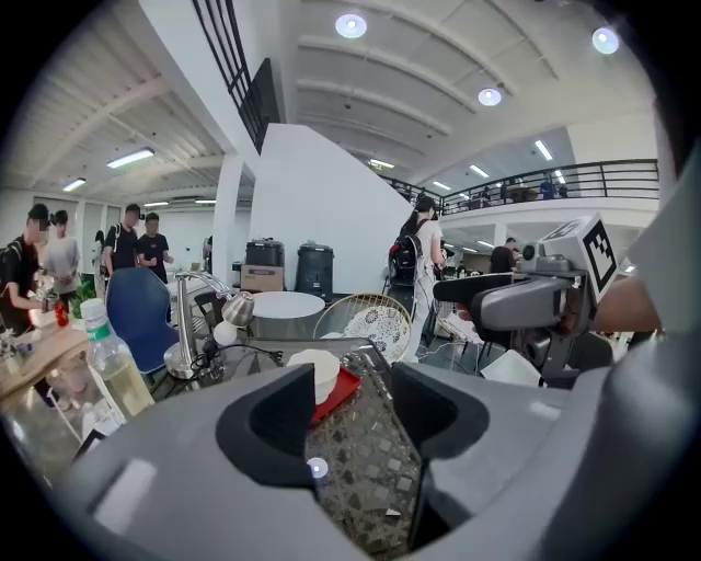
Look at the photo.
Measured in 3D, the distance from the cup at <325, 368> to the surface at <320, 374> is 0.02 m.
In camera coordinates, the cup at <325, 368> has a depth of 0.31 m.
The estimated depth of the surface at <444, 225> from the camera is 5.11 m.
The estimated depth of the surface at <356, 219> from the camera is 3.16 m.
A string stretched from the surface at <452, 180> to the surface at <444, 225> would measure 2.66 m.
